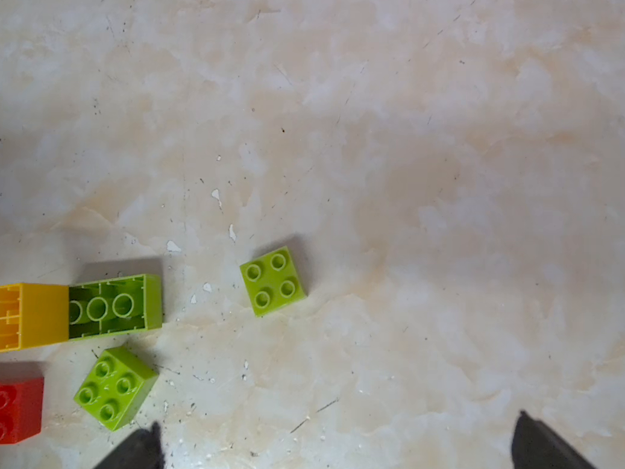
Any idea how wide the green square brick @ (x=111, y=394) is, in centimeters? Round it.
Around 3 centimeters

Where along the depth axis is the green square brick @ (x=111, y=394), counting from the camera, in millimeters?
Around 241 millimeters

